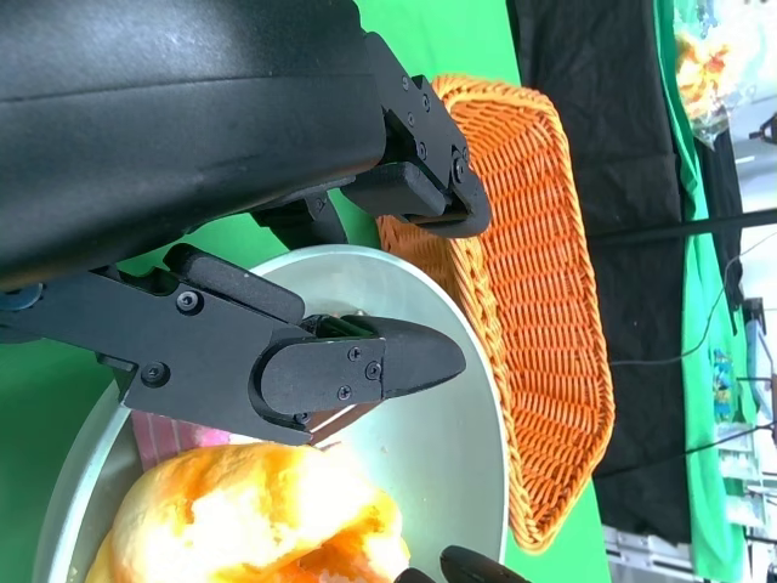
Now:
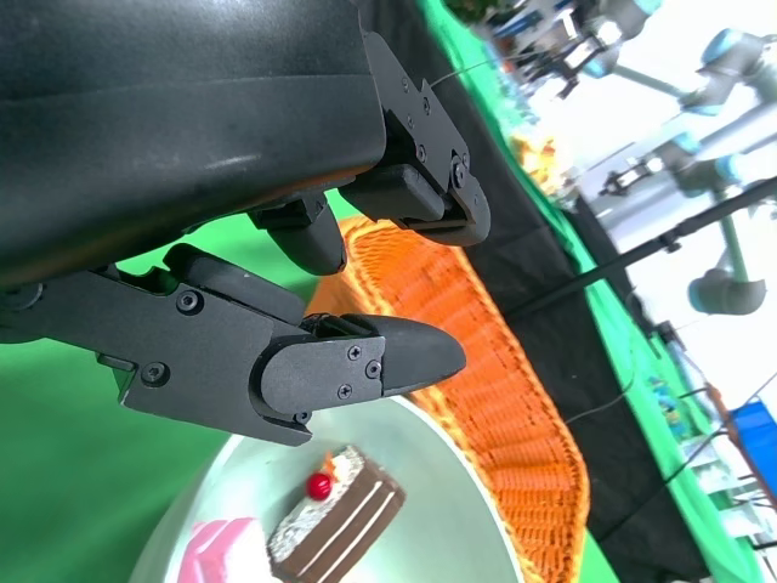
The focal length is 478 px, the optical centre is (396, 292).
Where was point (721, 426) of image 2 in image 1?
[771, 422]
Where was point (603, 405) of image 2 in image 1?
[654, 361]
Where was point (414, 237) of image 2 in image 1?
[522, 122]
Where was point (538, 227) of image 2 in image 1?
[664, 154]
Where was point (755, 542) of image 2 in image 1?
[748, 533]
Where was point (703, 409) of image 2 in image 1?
[756, 398]
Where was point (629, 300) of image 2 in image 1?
[730, 265]
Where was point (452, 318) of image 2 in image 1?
[534, 226]
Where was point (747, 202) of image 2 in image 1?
out of view
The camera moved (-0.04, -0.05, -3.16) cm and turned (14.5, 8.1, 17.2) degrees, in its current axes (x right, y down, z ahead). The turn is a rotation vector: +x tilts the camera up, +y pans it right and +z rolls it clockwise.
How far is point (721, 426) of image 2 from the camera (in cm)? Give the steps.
Same point in image 1: (771, 422)
Lens distortion: small
Without the rotation = (771, 422) rotated by (-14.5, -8.1, -17.2) degrees = (732, 432)
Disparity in x = 732 - 721 = 11 px
Pixels from centre = 732 - 396 = 336 px
Depth = (focal length * move right - pixels from centre * move ahead) / disparity = (478 * (-0.04) - 336 * (-3.16)) / 11 = (-19.12 - (-1061.76)) / 11 = 1042.64 / 11 = 94.8 cm
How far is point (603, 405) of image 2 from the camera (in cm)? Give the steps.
Same point in image 1: (654, 361)
Lens distortion: small
Without the rotation = (654, 361) rotated by (-14.5, -8.1, -17.2) degrees = (609, 410)
Disparity in x = 609 - 603 = 6 px, too small to triangulate
Depth by eye ~ 93.0 cm
